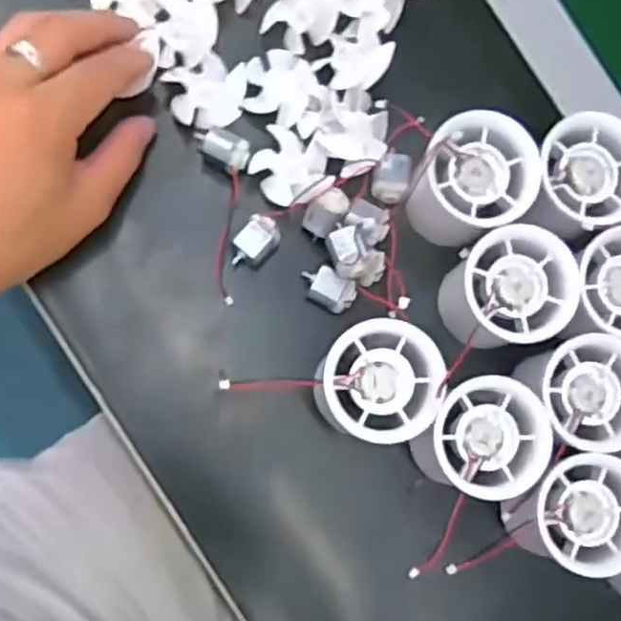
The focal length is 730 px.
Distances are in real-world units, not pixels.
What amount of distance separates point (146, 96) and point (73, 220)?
0.10 meters

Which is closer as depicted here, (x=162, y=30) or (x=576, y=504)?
(x=576, y=504)

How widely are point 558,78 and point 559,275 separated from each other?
0.13m

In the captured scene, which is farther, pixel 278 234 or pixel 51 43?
pixel 278 234

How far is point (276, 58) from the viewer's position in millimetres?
397

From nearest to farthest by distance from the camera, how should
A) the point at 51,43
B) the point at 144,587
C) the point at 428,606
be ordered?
1. the point at 51,43
2. the point at 428,606
3. the point at 144,587

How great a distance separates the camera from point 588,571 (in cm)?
33.2

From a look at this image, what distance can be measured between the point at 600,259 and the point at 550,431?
0.09 m

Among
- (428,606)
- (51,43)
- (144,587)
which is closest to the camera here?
(51,43)

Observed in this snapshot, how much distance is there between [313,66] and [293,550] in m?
0.25

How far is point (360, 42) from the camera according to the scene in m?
0.41

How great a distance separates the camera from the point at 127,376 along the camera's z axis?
37.5cm

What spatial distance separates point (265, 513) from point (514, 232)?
0.19 m

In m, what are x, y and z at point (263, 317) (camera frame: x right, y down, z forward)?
(-0.026, 0.006, 0.390)

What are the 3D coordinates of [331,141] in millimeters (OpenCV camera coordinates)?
(10, -86, 391)

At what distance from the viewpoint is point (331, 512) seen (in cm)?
37.2

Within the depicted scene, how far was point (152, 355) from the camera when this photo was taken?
0.38 metres

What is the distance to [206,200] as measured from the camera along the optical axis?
1.303 feet

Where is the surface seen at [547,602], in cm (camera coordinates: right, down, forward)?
(12.5, 15.5, 37.7)

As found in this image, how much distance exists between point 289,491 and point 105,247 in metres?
0.16

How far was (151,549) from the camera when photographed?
0.48m

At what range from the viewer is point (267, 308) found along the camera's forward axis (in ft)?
1.28

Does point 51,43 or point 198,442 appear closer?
point 51,43
